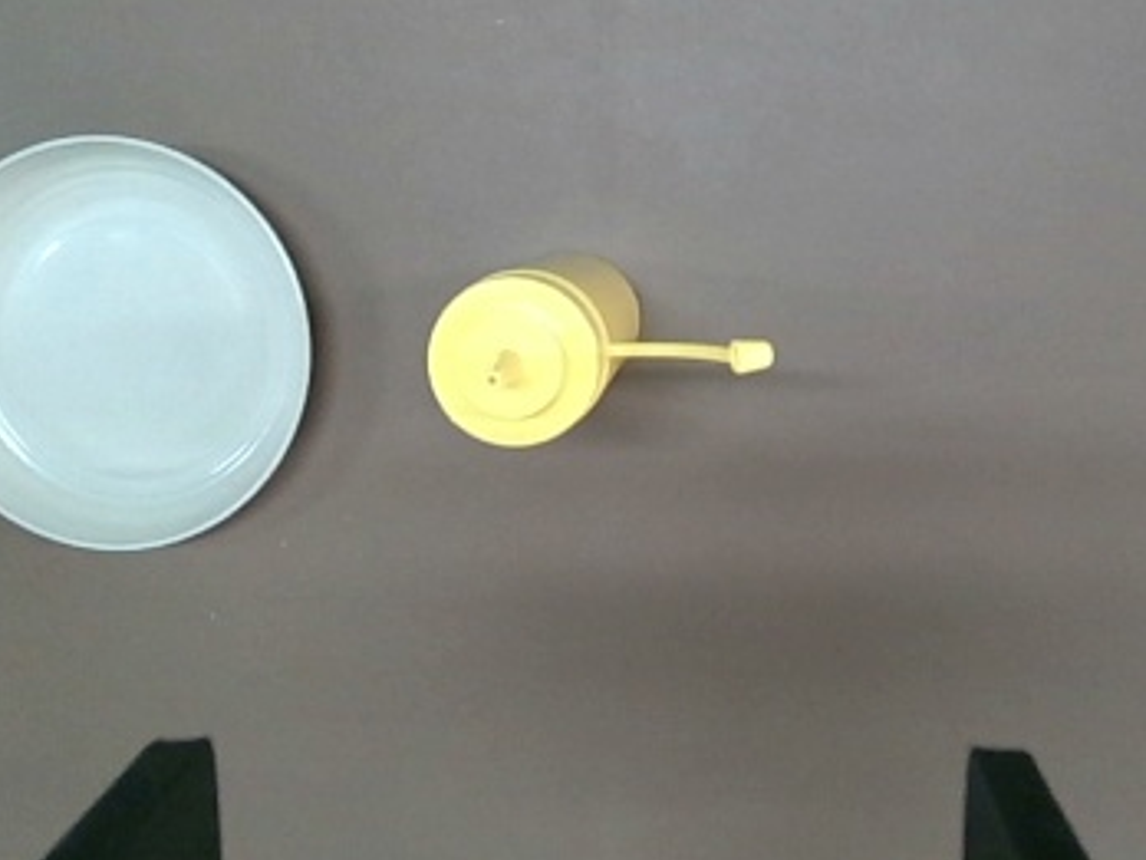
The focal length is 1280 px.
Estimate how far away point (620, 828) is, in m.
0.639
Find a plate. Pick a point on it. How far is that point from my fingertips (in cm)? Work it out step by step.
Where the fingertips would meet: at (602, 779), depth ≈ 16.4 cm
Plate: at (103, 311), depth ≈ 62.3 cm
Forward = object depth - fingertip depth = 62.3 - 16.4 = 45.9 cm
Right of the fingertips ≈ -27.5 cm
Down from the fingertips ≈ -6.2 cm
Total distance = sqrt(forward^2 + right^2 + down^2) = sqrt(45.9^2 + (-27.5)^2 + (-6.2)^2) = 53.9 cm
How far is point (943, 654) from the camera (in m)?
0.623
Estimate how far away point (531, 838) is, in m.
0.642
